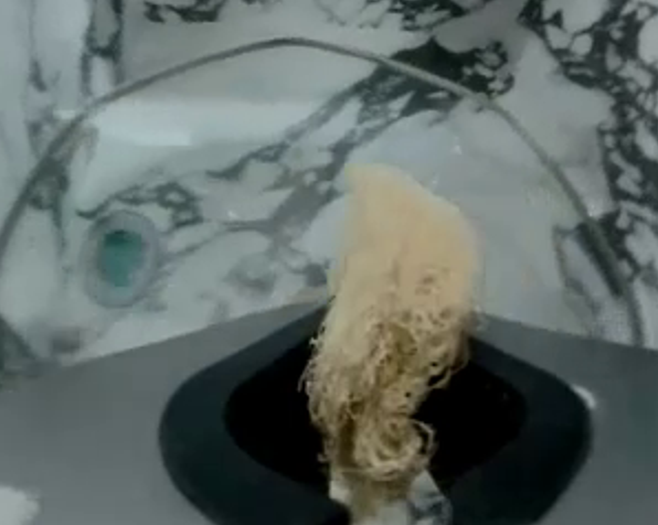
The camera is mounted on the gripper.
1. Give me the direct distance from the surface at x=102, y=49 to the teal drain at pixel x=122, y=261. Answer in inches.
5.9in or so.
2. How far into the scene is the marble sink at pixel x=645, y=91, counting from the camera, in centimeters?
I'd estimate 9.7cm.
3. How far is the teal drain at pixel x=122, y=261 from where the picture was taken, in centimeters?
20.1cm or so.
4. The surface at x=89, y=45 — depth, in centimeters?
Around 17.1cm.
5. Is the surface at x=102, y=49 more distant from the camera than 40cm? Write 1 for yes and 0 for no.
0
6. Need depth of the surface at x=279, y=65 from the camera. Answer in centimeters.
21.4cm, roughly.
